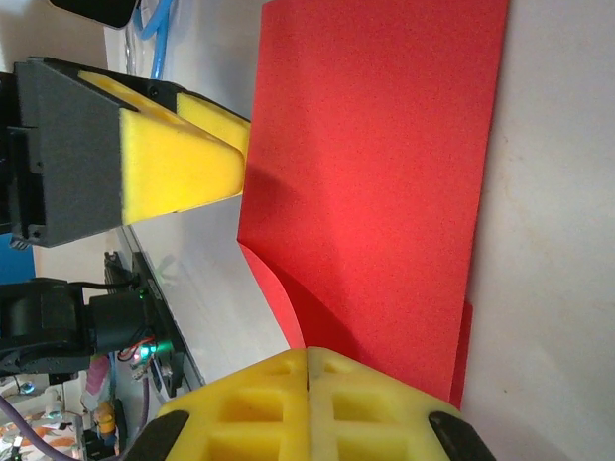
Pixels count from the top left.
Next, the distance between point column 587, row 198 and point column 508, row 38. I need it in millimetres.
44 millimetres.

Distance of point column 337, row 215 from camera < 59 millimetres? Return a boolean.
False

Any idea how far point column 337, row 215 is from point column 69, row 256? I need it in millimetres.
684 millimetres.

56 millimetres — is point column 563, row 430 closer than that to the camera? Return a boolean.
False

